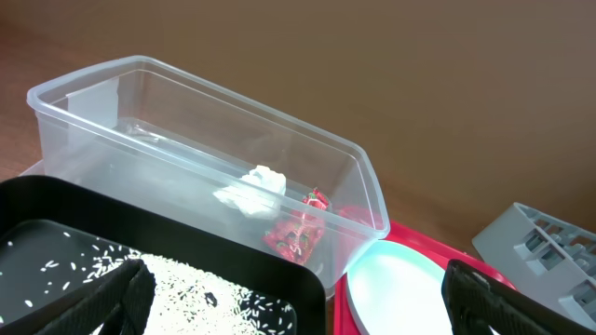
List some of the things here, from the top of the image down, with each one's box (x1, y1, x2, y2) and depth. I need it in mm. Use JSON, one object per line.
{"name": "clear plastic container", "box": [27, 56, 390, 288], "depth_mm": 404}
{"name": "crumpled white tissue", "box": [213, 166, 286, 220], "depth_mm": 249}
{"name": "black tray", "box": [0, 176, 326, 334], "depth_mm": 255}
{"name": "red candy wrapper", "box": [263, 189, 330, 265], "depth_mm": 269}
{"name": "red tray", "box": [333, 221, 515, 335], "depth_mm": 467}
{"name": "white plate", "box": [346, 241, 453, 335], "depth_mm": 359}

